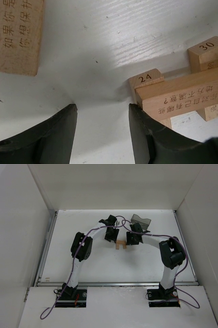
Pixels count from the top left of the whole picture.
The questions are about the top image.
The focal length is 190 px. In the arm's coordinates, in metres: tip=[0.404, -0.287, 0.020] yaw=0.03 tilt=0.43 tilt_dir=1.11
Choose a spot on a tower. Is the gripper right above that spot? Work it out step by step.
Tower: pixel (187, 85)
Where the gripper would land: (100, 103)
Gap right in the image ≈ 0.057 m
Gap up in the image ≈ 0.025 m
Image right, in the arm's axes = (cos(yaw), sin(yaw)) = (cos(0.03), sin(0.03)) = (1.000, 0.030)
Image up, in the arm's axes = (-sin(yaw), cos(yaw)) = (-0.030, 1.000)
Move = gap right × image right + gap up × image up = 0.057 × (1.000, 0.030) + 0.025 × (-0.030, 1.000) = (0.056, 0.027) m
Target = tip + move = (0.404, -0.287) + (0.056, 0.027) = (0.460, -0.260) m
Length of the move = √(0.056² + 0.027²) = 0.062 m
Lined up (within 0.02 m)? 0.062 ≥ 0.02, so no
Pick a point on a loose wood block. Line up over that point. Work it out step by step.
Loose wood block: pixel (18, 23)
Where the gripper would land: (100, 103)
Gap right in the image ≈ -0.045 m
Gap up in the image ≈ 0.069 m
Image right, in the arm's axes = (cos(yaw), sin(yaw)) = (cos(0.03), sin(0.03)) = (1.000, 0.030)
Image up, in the arm's axes = (-sin(yaw), cos(yaw)) = (-0.030, 1.000)
Move = gap right × image right + gap up × image up = -0.045 × (1.000, 0.030) + 0.069 × (-0.030, 1.000) = (-0.047, 0.068) m
Target = tip + move = (0.404, -0.287) + (-0.047, 0.068) = (0.357, -0.219) m
Length of the move = √((-0.047)² + 0.068²) = 0.083 m
Lined up already (within 0.02 m)? 0.083 ≥ 0.02, so no
